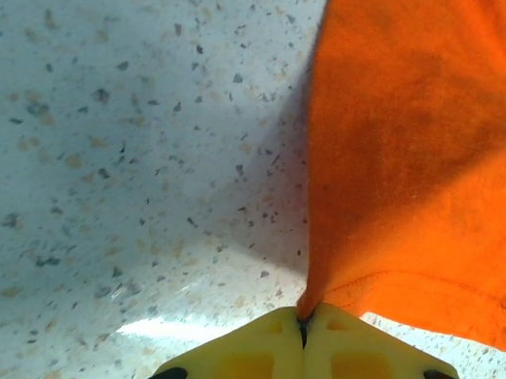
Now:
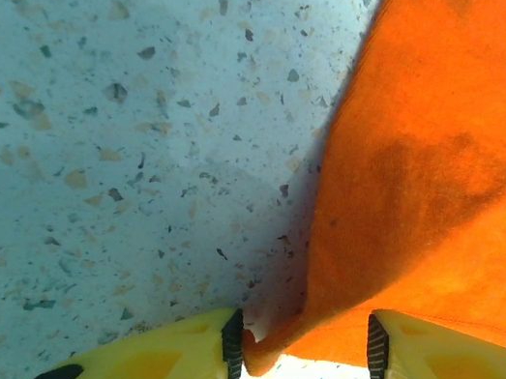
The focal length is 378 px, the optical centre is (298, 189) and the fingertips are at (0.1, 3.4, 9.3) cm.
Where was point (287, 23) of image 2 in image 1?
[229, 39]
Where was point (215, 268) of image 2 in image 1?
[187, 234]
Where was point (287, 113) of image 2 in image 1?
[236, 107]
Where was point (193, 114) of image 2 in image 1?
[160, 110]
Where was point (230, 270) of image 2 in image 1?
[200, 236]
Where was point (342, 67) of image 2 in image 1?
[277, 70]
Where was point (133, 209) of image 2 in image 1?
[118, 184]
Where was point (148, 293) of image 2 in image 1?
[133, 254]
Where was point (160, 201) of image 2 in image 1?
[139, 178]
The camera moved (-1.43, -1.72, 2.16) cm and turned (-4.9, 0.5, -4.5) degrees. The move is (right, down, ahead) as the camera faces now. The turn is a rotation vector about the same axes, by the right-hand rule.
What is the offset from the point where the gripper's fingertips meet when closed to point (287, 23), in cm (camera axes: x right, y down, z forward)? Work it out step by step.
Match in image 1: (229, 39)
Lens distortion: small
Without the rotation = (229, 39) rotated by (4.9, -0.5, 4.5) degrees = (237, -5)
Parallax in x = 237 − 287 = -50 px
Pixels from centre = 237 − 298 = -61 px
Depth = (focal length × move right − pixels from centre × move ahead) / parallax = (378 × (-1.43) − (-61) × 2.16) / (-50) = (-540.54 − (-131.76)) / (-50) = -408.78 / (-50) = 8.2 cm
Right of the camera = (x − centre x) × depth / focal length = (287 − 298) × 8.2 / 378 = -0.2 cm
Down from the camera = (y − centre y) × depth / focal length = (23 − 189) × 8.2 / 378 = -3.6 cm
From the fingertips = (right, down, depth) − fingertips = (-0.2, -3.6, 8.2) − (0.1, 3.4, 9.3) = (-0.3, -7.0, -1.1) cm
Would closing now pinch that exact spot? no
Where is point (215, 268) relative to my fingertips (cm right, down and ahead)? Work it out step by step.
Match in image 1: (187, 234)
Lens distortion: small
Without the rotation = (187, 234) rotated by (4.9, -0.5, 4.5) degrees = (182, 193)
Parallax in y = 193 − 268 = -75 px
Pixels from centre = 193 − 189 = 4 px
Depth = (focal length × move down − pixels from centre × move ahead) / parallax = (378 × (-1.72) − 4 × 2.16) / (-75) = (-650.16 − 8.64) / (-75) = -658.8 / (-75) = 8.8 cm
Right of the camera = (x − centre x) × depth / focal length = (215 − 298) × 8.8 / 378 = -1.9 cm
Down from the camera = (y − centre y) × depth / focal length = (268 − 189) × 8.8 / 378 = 1.8 cm
From the fingertips = (right, down, depth) − fingertips = (-1.9, 1.8, 8.8) − (0.1, 3.4, 9.3) = (-2.0, -1.6, -0.5) cm
Would closing now pinch that exact spot? maybe
